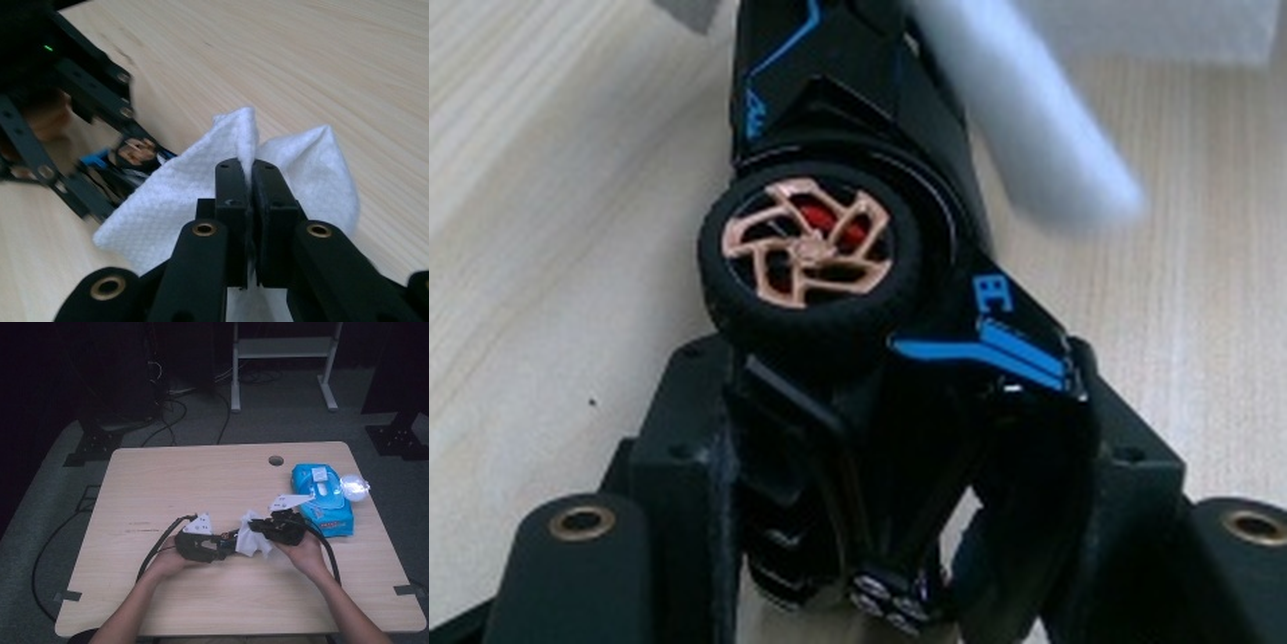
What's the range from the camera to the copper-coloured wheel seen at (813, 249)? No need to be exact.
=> 9 cm.
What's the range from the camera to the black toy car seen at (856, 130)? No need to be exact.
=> 10 cm.
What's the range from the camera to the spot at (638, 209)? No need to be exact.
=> 17 cm.
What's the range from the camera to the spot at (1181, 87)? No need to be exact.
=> 21 cm.
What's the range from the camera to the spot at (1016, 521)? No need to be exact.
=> 8 cm.
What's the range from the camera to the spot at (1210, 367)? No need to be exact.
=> 15 cm.
